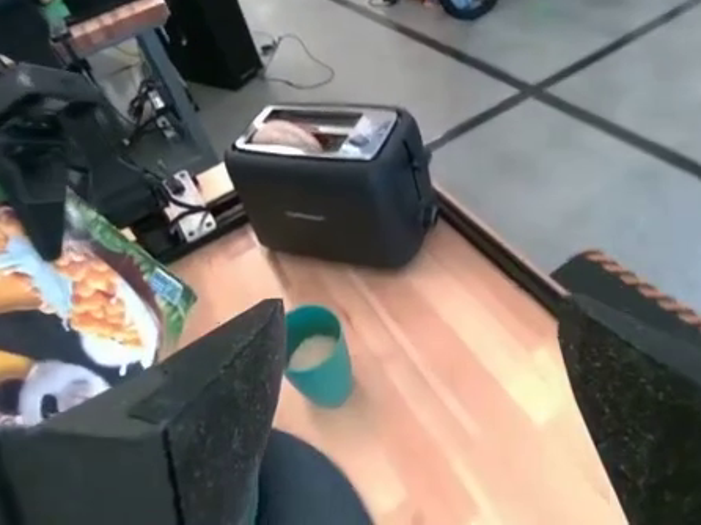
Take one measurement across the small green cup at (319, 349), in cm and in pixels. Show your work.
True size ≈ 10.5 cm
Opposite edges: (319, 307), (319, 404)
Apparent size = 404 - 307 = 97 px
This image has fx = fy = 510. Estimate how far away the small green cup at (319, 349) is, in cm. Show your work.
Depth = focal length × true size / apparent size = 510 × 10.5 / 97 = 55.2 cm
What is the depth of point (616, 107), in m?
2.19
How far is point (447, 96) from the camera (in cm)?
253.7
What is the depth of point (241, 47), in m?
3.00
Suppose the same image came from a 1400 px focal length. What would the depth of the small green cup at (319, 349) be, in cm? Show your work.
Depth = focal length × true size / apparent size = 1400 × 10.5 / 97 = 151.5 cm
